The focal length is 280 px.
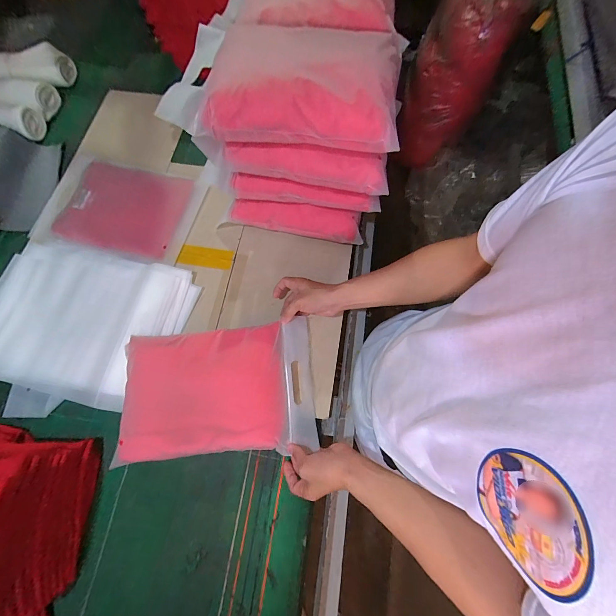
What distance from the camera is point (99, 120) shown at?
0.747 metres

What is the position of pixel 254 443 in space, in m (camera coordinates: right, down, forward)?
(-0.089, 0.224, 0.463)

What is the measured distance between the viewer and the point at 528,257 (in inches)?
8.86

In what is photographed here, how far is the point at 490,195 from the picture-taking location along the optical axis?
1.517 metres

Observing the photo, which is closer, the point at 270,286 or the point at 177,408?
the point at 177,408

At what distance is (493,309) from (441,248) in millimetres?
203

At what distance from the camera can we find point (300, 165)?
459 millimetres

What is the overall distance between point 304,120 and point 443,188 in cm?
144.5

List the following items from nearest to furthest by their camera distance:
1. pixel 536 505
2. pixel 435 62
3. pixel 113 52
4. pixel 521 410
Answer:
pixel 536 505 → pixel 521 410 → pixel 113 52 → pixel 435 62

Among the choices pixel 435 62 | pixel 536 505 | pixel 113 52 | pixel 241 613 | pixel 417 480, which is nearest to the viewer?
pixel 536 505

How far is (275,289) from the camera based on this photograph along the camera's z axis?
56.8 centimetres

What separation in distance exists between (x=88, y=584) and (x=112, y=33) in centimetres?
162.6

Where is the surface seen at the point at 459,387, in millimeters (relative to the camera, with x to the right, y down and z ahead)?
(160, 84, 296)

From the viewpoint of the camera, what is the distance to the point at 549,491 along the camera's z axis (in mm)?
174

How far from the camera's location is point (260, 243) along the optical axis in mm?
629

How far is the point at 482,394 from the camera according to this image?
0.265 meters

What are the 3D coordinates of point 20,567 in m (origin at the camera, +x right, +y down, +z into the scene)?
(-0.403, 0.364, 0.391)

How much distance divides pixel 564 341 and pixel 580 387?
31 millimetres

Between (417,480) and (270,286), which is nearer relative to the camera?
(417,480)

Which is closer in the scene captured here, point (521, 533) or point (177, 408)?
point (521, 533)

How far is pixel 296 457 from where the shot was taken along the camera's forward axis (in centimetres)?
46.6

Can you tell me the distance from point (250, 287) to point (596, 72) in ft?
3.607

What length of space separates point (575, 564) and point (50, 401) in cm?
77.1
